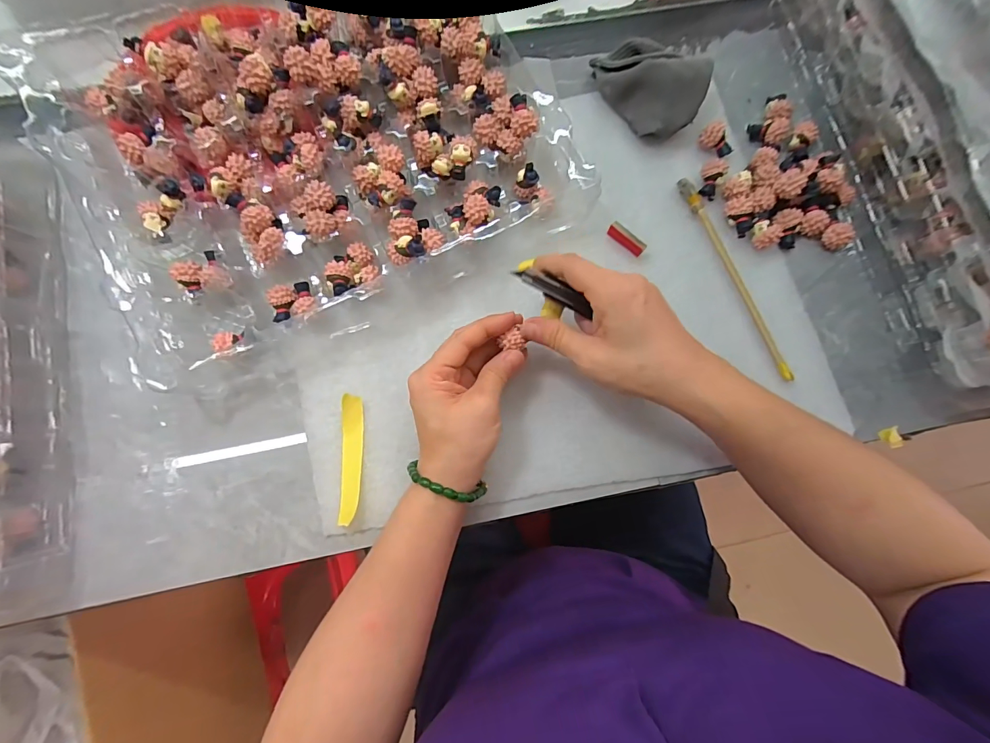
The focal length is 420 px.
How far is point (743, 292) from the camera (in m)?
0.340
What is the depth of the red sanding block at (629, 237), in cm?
35.0
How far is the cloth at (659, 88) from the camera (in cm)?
36.0
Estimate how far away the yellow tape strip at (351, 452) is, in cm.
31.2
